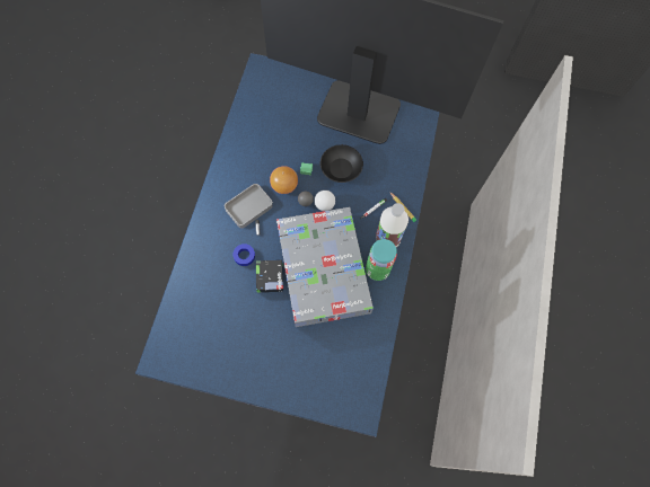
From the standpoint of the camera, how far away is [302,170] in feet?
5.071

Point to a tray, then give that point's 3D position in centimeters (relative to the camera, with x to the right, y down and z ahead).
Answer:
(248,205), at (-21.2, -10.5, 151.8)

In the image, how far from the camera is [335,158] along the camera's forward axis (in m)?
1.574

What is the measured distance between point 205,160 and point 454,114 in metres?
1.230

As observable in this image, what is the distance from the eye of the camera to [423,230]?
225.8 centimetres

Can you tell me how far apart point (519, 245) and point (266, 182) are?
710 mm

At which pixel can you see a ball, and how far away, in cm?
(325,201), 147.2 cm

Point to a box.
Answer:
(269, 276)

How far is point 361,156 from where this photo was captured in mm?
1585

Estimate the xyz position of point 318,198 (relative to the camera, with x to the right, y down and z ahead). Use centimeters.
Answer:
(-1.7, -12.1, 147.7)

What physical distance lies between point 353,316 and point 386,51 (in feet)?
2.204

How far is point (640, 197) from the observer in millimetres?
2331

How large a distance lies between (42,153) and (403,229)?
5.826 ft

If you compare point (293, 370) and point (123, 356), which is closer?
point (293, 370)

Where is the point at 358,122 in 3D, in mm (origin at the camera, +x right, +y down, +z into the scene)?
(98, -358, 1615)

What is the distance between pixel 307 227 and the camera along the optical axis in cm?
144.2

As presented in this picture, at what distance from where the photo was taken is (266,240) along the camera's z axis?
148.5cm

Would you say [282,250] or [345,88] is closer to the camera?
[282,250]

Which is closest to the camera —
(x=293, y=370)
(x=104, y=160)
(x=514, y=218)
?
(x=293, y=370)

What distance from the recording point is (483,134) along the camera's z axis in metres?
2.430
